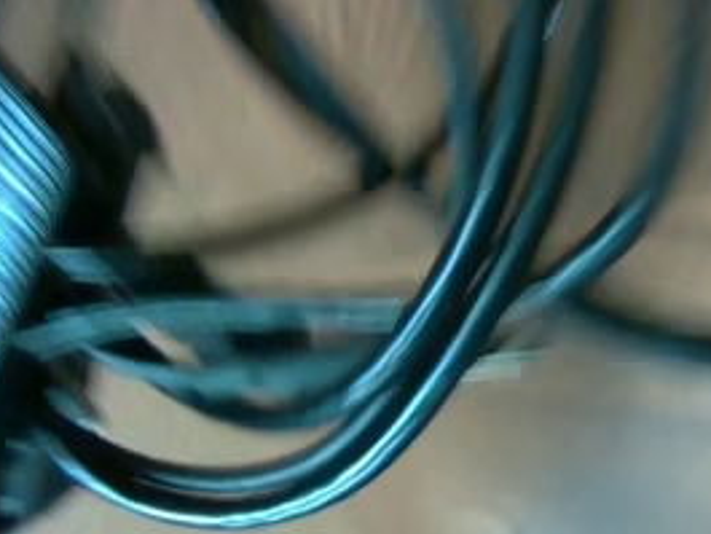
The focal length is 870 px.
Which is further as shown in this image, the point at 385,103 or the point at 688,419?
the point at 385,103

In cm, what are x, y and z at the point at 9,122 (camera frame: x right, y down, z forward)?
(-4.3, -1.8, 11.8)

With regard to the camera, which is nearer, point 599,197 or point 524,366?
point 599,197

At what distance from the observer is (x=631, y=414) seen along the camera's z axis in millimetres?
306

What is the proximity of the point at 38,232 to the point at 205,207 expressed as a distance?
0.722 m

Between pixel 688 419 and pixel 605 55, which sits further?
pixel 688 419

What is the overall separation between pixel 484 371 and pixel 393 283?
0.085 metres

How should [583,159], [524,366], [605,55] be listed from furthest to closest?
1. [524,366]
2. [583,159]
3. [605,55]

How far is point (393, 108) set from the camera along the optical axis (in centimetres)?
38.1

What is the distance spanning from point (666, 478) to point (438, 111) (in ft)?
0.539

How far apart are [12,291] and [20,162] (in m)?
0.017

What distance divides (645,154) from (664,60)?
0.100 feet

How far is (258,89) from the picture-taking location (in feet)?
1.774

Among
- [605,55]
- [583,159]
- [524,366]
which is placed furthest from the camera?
[524,366]

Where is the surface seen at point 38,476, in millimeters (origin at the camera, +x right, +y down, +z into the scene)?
(-53, 36, 154)

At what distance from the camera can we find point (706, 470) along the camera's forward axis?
0.276 metres

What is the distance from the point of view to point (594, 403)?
1.077ft

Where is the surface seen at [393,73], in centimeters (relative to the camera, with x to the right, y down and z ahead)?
(1.7, -7.9, 36.7)

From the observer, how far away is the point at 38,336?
5.45 inches

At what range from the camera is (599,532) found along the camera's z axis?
1.217 ft

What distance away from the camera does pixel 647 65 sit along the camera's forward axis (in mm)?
226

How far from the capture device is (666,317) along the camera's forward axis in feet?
0.861

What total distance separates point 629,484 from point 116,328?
249 millimetres
